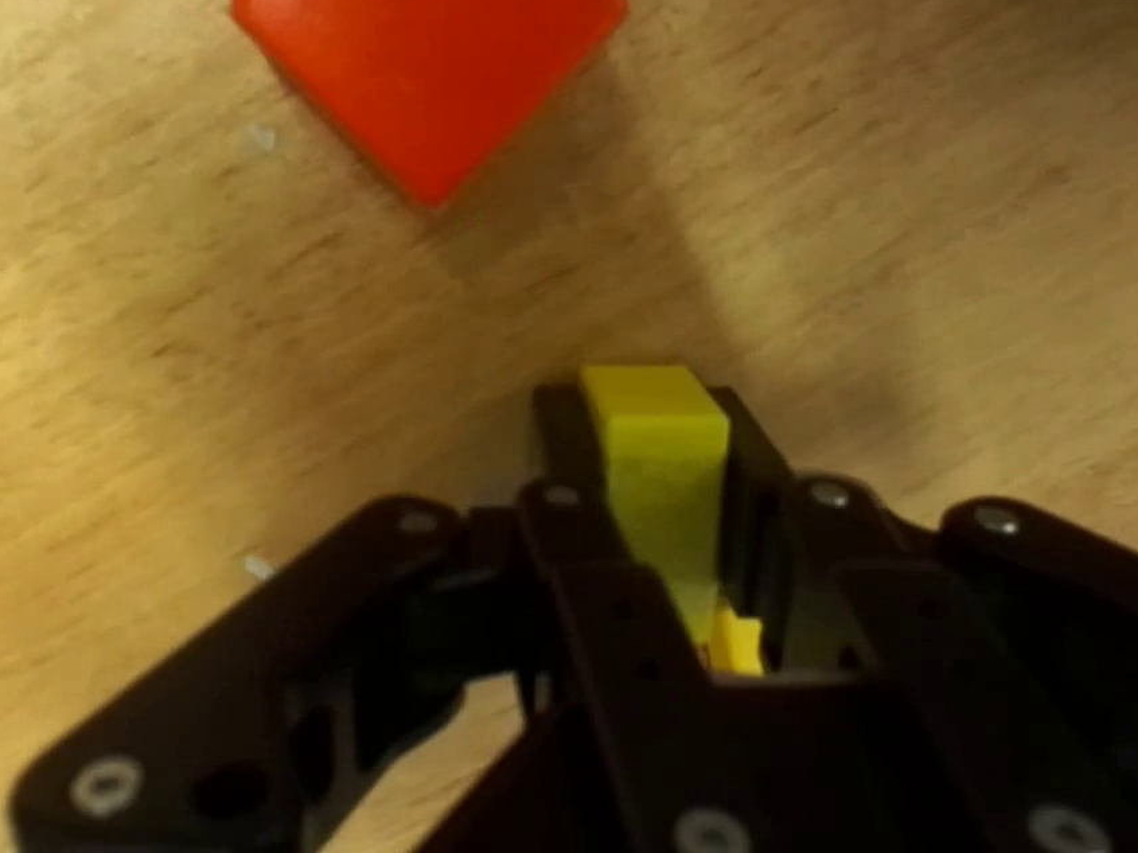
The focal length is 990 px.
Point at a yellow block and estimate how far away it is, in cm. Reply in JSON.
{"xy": [658, 413], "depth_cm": 14.5}
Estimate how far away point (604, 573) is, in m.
0.103
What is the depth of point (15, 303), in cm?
15.5
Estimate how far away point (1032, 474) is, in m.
0.180
